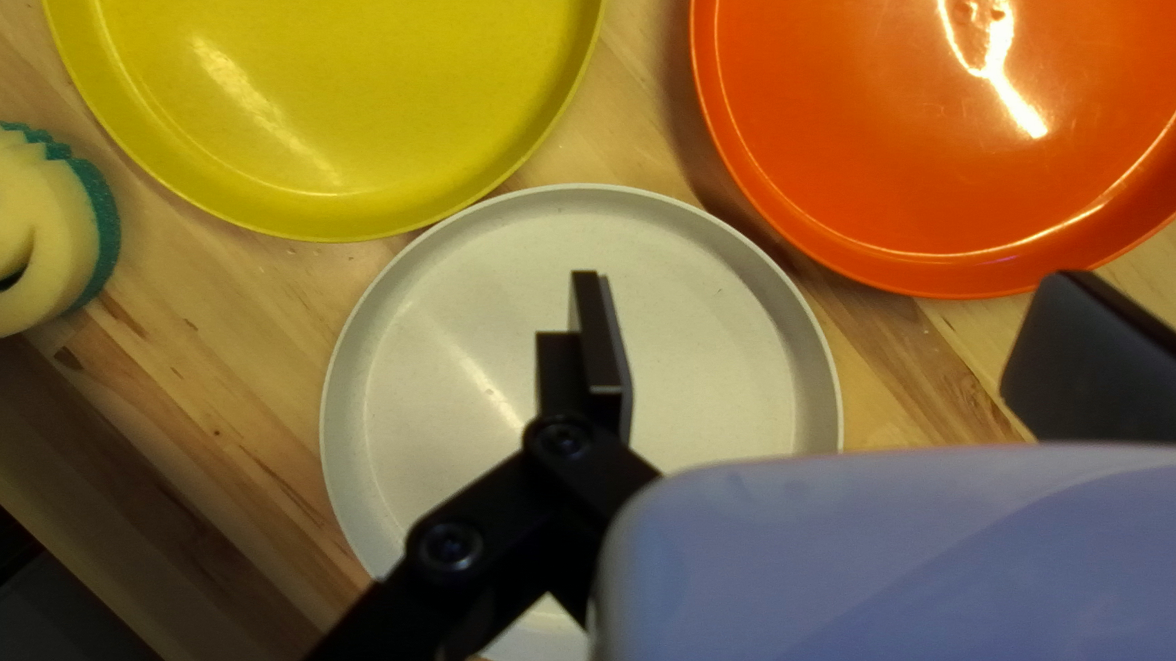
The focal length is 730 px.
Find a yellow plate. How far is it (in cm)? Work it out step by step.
Position in the image: (326, 63)
Endpoints: (73, 78), (578, 78)
Size in pixels = 578 - 73 = 505 px
Physical size ≈ 22.6 cm
Distance = focal length · physical size / size in pixels = 730 · 22.6 / 505 = 32.7 cm
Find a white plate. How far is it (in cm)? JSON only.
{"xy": [427, 408], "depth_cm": 37.4}
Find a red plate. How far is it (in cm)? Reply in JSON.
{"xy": [934, 50], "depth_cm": 32.9}
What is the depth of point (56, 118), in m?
0.36
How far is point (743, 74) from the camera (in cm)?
33.4
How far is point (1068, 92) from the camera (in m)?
0.33
